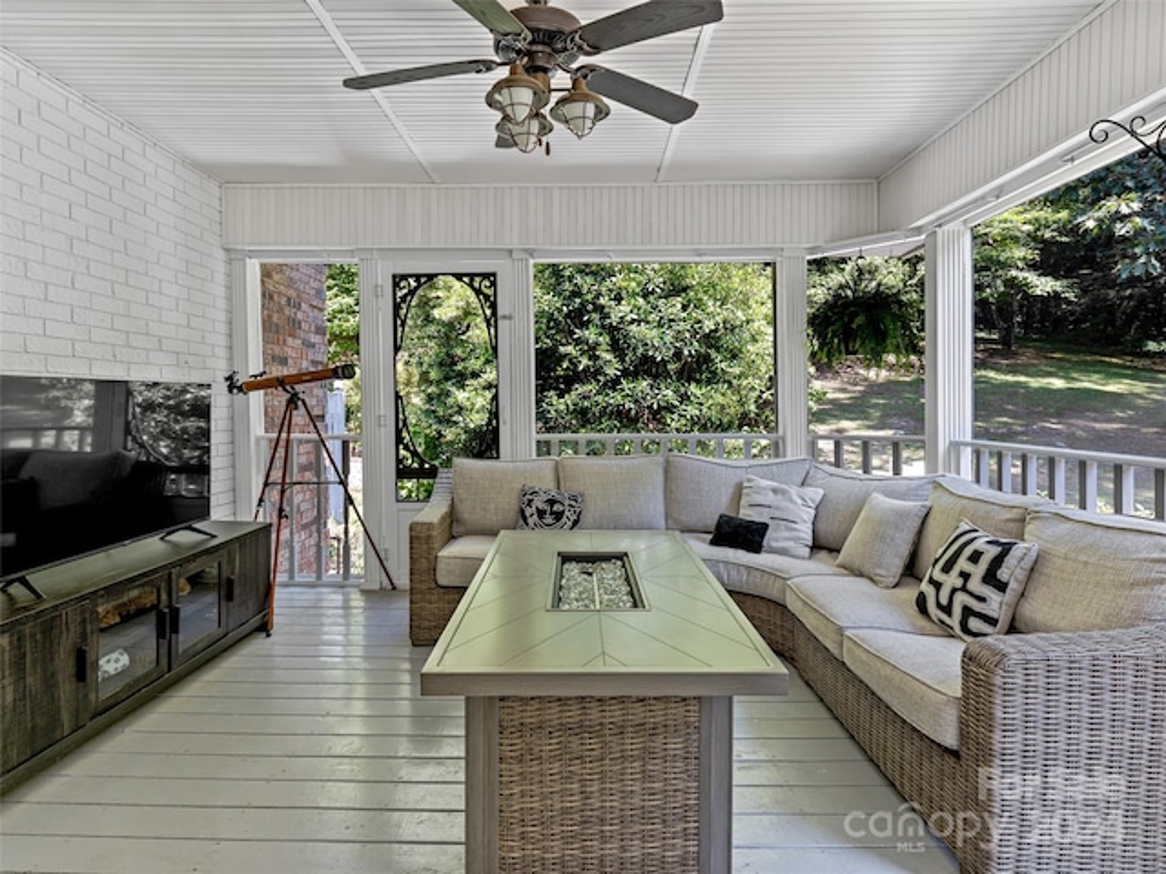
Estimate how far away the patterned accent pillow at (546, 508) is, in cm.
394.7
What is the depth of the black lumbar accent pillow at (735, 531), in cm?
366.8
